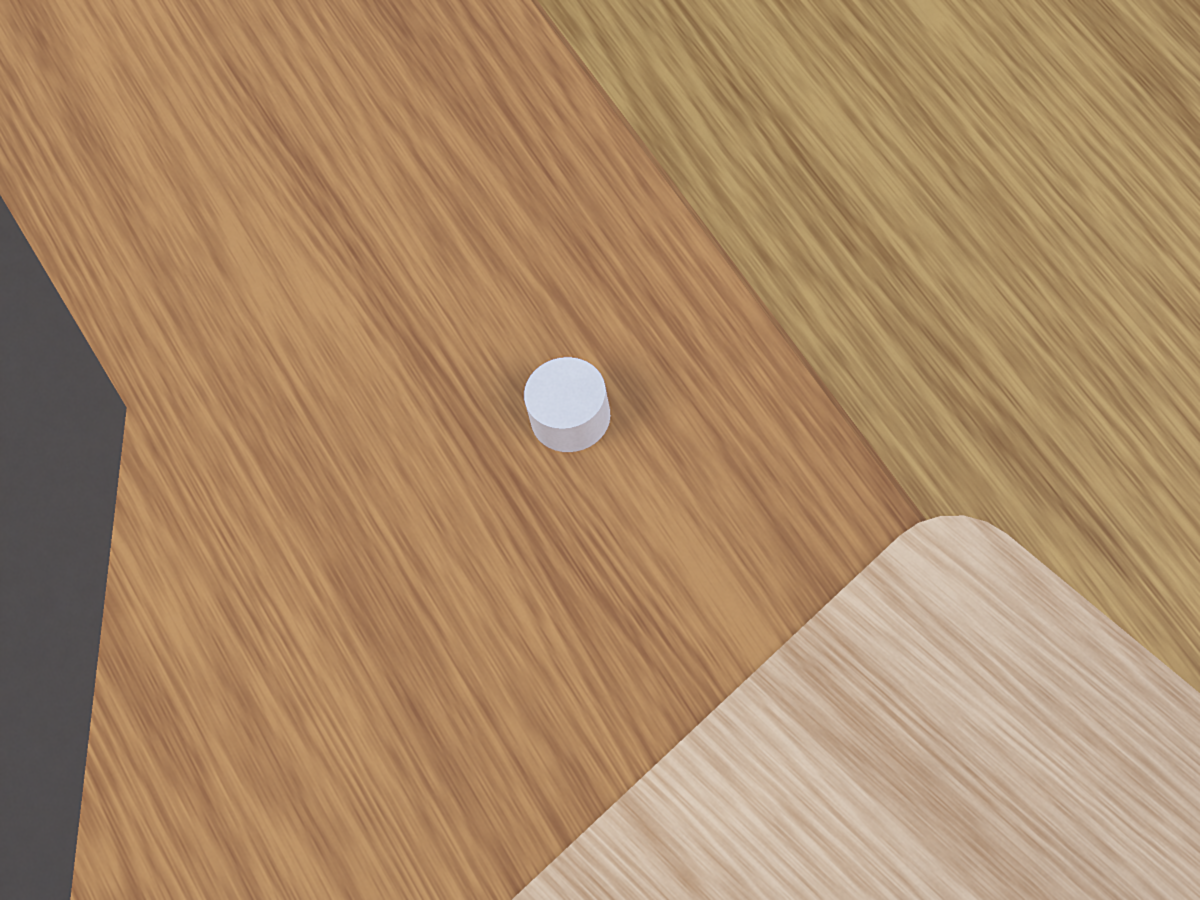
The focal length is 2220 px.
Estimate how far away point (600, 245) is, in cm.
55.0
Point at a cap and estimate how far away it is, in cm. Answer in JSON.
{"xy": [567, 404], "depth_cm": 51.6}
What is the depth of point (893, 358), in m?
1.445
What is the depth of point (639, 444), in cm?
52.3
